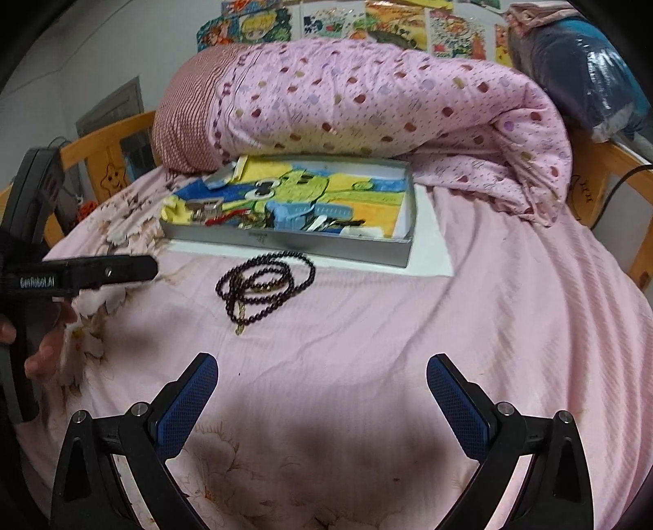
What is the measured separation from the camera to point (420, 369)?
6.47 inches

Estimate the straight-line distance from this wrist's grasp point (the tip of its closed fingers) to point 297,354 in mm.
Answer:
62

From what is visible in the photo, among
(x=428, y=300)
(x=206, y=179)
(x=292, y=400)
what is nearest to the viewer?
(x=292, y=400)

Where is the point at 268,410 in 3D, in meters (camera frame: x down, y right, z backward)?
(0.085, -0.036, -0.151)

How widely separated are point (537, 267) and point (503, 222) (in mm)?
105

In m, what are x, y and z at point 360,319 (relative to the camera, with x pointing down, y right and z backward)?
(0.029, 0.032, -0.207)

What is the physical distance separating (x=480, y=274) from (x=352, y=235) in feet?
0.461

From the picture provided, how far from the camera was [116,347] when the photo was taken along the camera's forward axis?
0.594 ft

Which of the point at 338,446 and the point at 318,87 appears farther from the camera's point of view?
the point at 318,87

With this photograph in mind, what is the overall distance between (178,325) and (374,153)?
15.77 inches

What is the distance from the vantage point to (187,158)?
1.558 feet

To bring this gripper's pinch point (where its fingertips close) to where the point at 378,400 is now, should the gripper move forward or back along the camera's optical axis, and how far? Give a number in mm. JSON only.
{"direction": "forward", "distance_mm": 22}

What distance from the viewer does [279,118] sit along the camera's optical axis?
0.362 metres

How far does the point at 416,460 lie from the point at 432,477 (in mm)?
16

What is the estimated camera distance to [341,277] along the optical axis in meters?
0.247

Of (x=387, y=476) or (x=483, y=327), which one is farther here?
(x=483, y=327)

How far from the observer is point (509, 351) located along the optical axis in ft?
0.504

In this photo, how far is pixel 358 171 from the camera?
1.381 ft

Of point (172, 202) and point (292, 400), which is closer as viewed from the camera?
point (292, 400)

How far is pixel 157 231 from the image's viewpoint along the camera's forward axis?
1.064 feet

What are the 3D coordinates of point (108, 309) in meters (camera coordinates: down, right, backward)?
(0.031, -0.257, -0.219)

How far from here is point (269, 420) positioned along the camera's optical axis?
0.146m

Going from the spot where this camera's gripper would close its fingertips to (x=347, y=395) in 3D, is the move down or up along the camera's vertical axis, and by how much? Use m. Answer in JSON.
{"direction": "down", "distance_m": 0.039}

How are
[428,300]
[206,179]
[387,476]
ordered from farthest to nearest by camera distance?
1. [206,179]
2. [428,300]
3. [387,476]

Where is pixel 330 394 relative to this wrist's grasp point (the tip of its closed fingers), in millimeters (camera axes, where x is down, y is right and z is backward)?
(38, 4, -30)

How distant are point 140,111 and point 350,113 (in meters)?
1.524

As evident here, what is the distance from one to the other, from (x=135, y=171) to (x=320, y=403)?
1.917 metres
